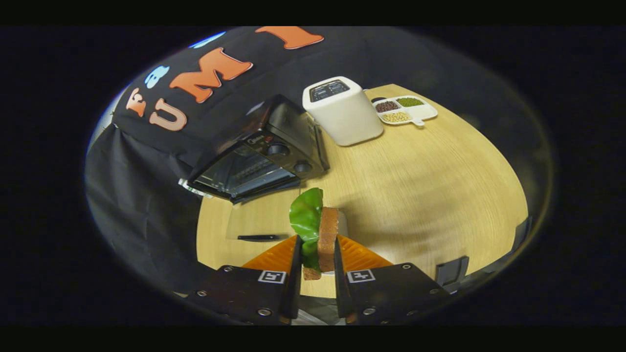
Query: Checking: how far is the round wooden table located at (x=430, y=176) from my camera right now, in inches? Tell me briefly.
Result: The round wooden table located at (x=430, y=176) appears at a camera distance of 9.2 inches.
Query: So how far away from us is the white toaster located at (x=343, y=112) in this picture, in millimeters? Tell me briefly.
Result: Measured from the camera, the white toaster located at (x=343, y=112) is 264 millimeters away.
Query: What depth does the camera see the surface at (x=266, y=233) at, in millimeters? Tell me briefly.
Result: The surface at (x=266, y=233) lies at roughly 382 millimeters from the camera.
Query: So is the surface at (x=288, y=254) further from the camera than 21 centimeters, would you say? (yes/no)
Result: No.
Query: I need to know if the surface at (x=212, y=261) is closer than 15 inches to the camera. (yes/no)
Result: No.
